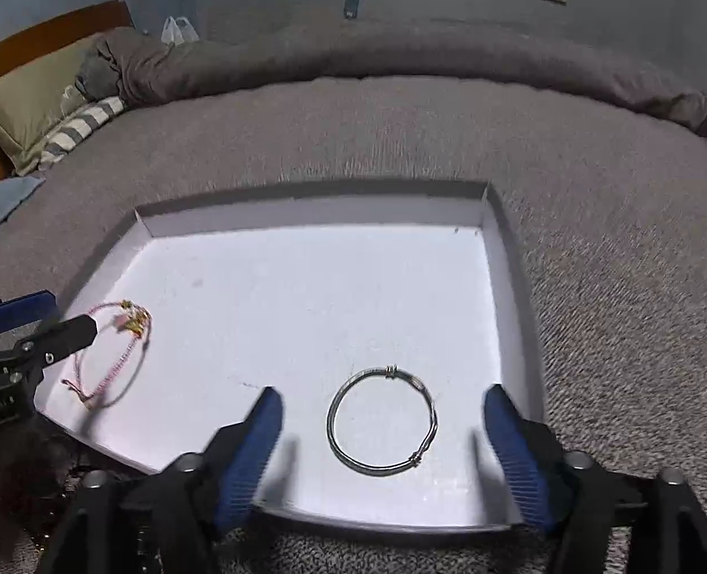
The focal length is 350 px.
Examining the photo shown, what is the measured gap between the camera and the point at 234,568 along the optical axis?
0.099 meters

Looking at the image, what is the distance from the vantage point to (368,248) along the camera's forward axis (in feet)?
0.730

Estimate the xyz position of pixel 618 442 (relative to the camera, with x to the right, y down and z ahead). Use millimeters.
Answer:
(117, 68, 110)

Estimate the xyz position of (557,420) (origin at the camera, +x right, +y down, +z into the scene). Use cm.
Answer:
(9.0, 5.9, 12.6)

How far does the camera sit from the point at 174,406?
158 millimetres

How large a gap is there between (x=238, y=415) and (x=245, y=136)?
396mm

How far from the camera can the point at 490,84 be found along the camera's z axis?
0.530 metres

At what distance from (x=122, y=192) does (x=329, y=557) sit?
1.511 feet

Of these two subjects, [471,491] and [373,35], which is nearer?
[471,491]

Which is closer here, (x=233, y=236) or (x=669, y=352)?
(x=669, y=352)

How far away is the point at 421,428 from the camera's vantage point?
13.7 cm

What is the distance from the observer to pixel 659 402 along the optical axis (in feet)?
0.384

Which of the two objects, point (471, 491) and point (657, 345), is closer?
point (471, 491)

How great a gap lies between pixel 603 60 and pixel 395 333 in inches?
30.41

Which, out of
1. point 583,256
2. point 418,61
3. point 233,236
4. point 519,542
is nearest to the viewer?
point 519,542

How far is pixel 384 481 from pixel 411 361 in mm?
59

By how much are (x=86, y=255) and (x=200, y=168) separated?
0.169 m

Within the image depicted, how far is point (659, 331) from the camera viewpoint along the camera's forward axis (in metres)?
0.147

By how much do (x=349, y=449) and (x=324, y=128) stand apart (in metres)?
0.383

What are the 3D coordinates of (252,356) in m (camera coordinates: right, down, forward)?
(-0.054, 0.036, 0.176)

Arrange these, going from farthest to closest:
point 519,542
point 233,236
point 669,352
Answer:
point 233,236
point 669,352
point 519,542

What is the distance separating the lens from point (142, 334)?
197 millimetres

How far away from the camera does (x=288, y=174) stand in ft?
1.058
